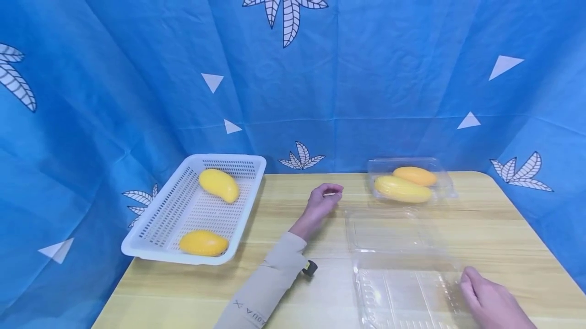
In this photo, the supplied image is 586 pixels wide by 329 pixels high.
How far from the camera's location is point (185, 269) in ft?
1.71

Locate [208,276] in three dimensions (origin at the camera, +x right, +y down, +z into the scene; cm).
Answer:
(-20.7, 28.9, 50.4)

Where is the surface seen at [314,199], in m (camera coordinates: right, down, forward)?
(0.041, 0.087, 0.488)

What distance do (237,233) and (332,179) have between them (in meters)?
0.37

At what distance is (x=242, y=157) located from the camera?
26.81 inches

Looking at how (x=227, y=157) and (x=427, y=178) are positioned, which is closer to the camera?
(x=427, y=178)

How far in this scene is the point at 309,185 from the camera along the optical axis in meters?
0.71

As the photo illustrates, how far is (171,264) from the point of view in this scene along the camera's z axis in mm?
534

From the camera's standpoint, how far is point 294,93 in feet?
1.73

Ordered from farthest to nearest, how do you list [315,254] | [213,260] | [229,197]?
[229,197] → [315,254] → [213,260]

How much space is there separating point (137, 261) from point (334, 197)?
0.54m

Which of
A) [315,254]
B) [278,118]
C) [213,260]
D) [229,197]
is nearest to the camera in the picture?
[213,260]

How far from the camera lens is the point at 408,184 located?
0.60 metres

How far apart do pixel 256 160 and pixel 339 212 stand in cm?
30.1

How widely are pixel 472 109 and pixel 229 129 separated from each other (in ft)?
2.04

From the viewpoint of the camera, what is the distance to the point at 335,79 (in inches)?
19.36

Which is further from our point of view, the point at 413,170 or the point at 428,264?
the point at 413,170

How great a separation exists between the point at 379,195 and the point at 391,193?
3.2 centimetres

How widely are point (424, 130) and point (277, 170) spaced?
1.467 feet

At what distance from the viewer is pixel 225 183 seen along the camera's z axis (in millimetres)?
668

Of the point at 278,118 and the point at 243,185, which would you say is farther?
the point at 243,185

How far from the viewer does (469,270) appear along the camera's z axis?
16.24 inches

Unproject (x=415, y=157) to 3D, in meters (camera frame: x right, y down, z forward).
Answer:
(0.351, -0.024, 0.640)
